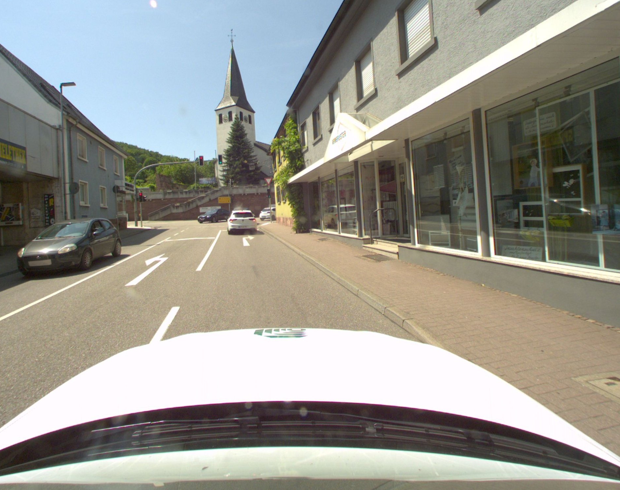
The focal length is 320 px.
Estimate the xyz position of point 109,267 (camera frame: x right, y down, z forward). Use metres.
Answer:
(-5.87, 0.65, 8.85)

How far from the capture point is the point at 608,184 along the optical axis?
390 centimetres

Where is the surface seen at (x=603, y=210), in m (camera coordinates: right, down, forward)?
(3.31, -0.42, 4.01)

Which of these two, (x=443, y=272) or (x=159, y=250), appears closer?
(x=443, y=272)

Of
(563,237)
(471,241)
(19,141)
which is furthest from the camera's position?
(19,141)

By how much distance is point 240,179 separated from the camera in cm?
5967

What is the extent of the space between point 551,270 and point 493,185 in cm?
210

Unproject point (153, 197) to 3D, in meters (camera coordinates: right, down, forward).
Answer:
(-26.72, -7.99, 51.00)

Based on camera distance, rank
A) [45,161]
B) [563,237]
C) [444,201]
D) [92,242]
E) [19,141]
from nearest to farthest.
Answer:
[563,237], [444,201], [92,242], [19,141], [45,161]

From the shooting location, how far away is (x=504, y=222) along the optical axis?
603 cm

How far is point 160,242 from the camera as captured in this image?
49.4ft

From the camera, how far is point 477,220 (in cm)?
574

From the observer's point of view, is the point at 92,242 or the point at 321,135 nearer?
the point at 92,242

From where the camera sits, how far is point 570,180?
492 cm

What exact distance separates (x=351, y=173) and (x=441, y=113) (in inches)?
282

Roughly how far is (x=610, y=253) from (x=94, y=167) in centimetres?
2343

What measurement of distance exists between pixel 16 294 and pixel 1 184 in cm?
1187

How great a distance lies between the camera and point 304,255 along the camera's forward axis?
9.86 meters

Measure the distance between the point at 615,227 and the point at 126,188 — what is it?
2770cm

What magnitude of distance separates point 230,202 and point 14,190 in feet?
125

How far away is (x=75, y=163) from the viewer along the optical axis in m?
16.2

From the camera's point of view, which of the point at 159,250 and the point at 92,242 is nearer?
the point at 92,242

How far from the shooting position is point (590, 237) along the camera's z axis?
4293mm
